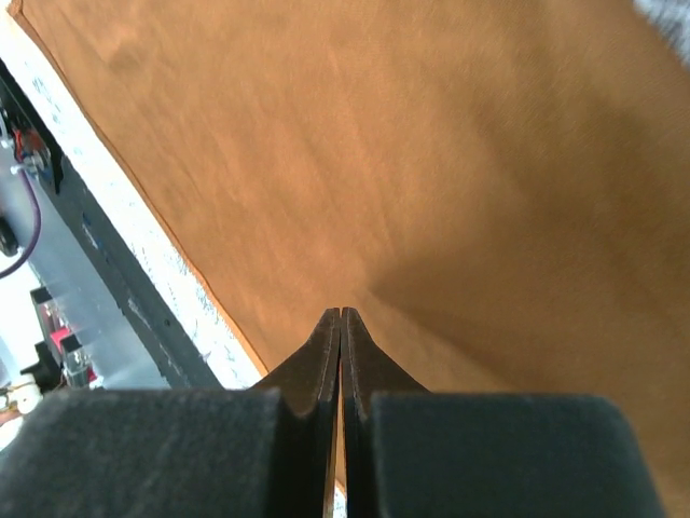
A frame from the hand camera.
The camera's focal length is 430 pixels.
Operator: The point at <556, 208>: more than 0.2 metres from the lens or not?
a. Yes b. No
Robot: b.
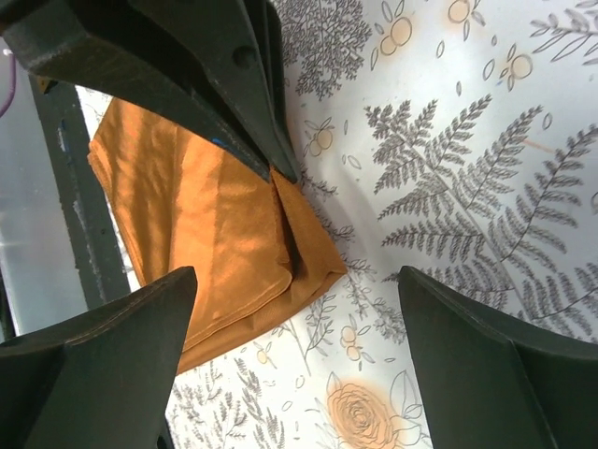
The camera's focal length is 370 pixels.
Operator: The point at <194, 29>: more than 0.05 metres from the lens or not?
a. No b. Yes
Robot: b.
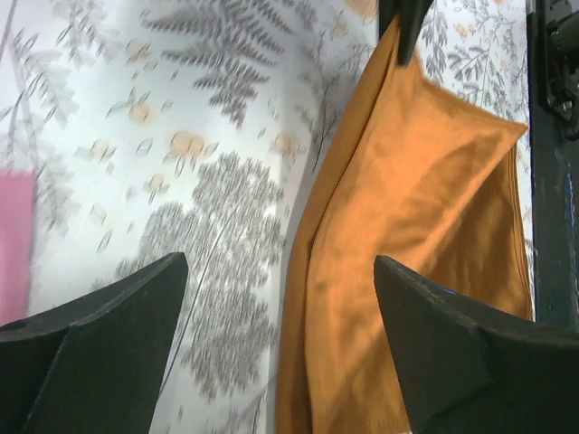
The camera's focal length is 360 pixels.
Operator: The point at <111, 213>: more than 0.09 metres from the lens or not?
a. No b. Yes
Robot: b.
